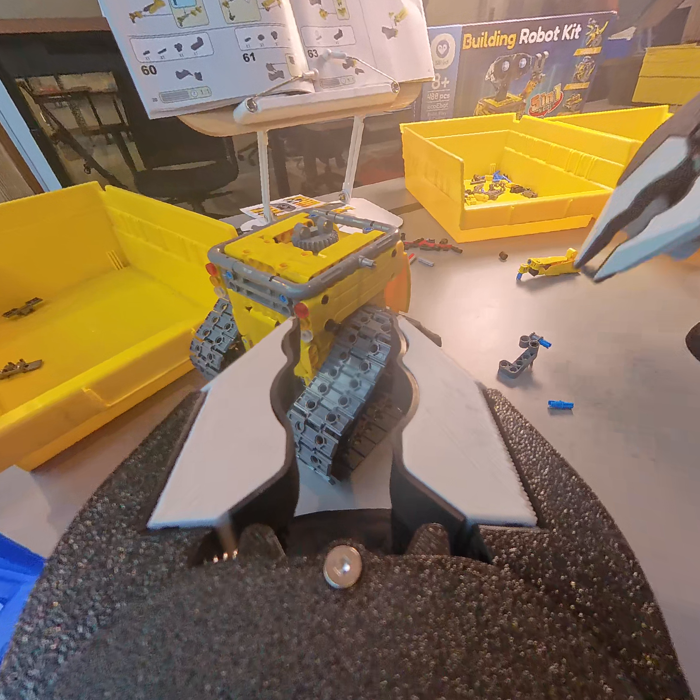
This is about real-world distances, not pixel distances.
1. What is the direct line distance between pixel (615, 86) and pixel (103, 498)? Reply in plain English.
The distance of pixel (615, 86) from pixel (103, 498) is about 1262 millimeters.
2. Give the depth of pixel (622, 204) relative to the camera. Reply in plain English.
Pixel (622, 204) is at a depth of 252 millimeters.
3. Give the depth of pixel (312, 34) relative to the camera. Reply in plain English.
Seen from the camera, pixel (312, 34) lies at a depth of 378 millimeters.
